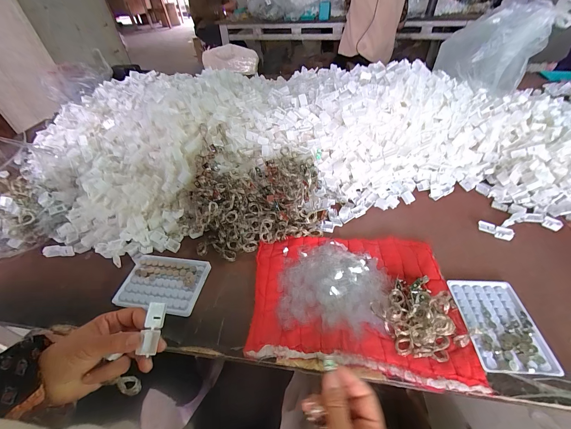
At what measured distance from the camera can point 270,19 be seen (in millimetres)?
2373

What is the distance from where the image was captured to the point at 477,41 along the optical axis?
2.388 feet

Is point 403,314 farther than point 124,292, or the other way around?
point 124,292

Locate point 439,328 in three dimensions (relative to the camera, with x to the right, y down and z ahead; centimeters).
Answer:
(20.0, 14.8, 33.7)

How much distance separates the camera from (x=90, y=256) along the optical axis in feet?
1.624

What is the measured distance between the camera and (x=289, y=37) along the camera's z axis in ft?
8.031

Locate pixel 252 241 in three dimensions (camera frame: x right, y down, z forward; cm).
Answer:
(-6.3, 5.0, 48.4)

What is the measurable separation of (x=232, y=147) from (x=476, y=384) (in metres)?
0.556

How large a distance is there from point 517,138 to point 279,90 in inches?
22.92

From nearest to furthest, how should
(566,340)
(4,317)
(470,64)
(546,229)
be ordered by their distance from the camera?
1. (566,340)
2. (4,317)
3. (546,229)
4. (470,64)

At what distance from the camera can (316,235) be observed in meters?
0.502

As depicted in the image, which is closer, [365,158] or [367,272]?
[367,272]

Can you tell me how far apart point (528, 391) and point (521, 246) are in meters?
0.253

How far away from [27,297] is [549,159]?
3.458 ft

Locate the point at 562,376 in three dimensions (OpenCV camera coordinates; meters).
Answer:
(0.341, 0.199, 0.320)

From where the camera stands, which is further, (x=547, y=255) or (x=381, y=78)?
(x=381, y=78)

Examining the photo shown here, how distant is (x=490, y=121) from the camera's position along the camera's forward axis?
61.7 centimetres

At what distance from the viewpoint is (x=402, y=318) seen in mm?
362

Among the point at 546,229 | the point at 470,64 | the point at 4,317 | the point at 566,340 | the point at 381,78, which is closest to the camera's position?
the point at 566,340

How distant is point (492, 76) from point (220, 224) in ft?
2.923

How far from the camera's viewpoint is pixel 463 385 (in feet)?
1.043

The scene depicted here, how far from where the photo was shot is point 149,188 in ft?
1.691

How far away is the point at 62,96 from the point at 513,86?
5.098ft
